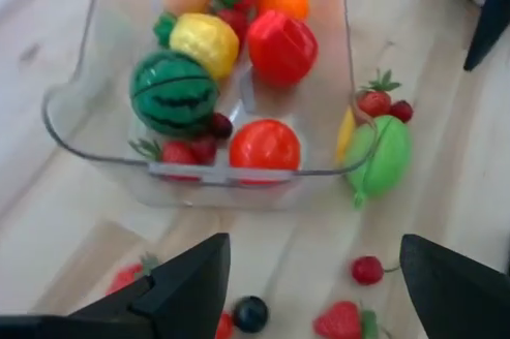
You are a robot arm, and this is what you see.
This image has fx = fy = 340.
In the picture, is moving to the striped melon from the centre a move towards or away from the left edge? Answer in JSON.
=> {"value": "towards"}
With x increasing rightward, is the step dx from the image centre to the striped melon positive? Answer in JSON.
=> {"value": "no"}
Could a small rightward step, from the camera's view, help line the gripper up with the yellow fruit @ <204, 43>? Answer in JSON.
=> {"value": "no"}
